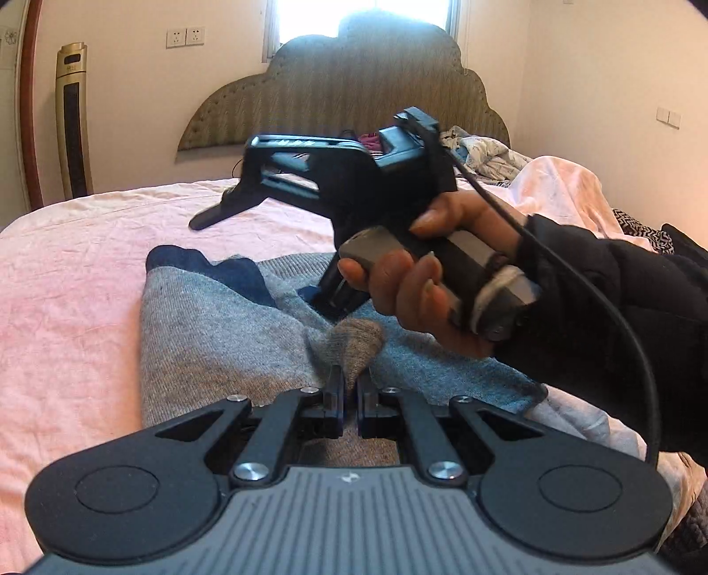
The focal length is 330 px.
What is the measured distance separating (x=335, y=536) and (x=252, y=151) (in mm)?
183

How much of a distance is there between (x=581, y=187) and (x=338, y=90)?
1177 millimetres

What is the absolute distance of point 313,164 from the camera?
188mm

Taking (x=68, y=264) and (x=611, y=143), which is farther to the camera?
(x=611, y=143)

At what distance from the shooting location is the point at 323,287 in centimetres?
26.9

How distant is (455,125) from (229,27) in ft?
4.548

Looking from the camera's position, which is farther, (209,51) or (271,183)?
(209,51)

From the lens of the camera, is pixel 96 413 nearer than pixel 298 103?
Yes

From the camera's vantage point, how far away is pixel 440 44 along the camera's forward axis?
55.75 inches

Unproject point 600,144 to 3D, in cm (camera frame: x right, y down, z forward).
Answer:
(152.2, -90.5, 141.5)

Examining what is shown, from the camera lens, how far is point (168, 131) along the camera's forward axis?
113.9 cm

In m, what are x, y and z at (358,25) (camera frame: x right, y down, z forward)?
(0.047, -1.302, 1.211)

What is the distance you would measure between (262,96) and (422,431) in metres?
1.525

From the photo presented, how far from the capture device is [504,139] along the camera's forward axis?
6.473ft

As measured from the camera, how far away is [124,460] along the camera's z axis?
0.177ft

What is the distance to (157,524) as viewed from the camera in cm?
4.0

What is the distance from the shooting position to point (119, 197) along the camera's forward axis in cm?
57.6
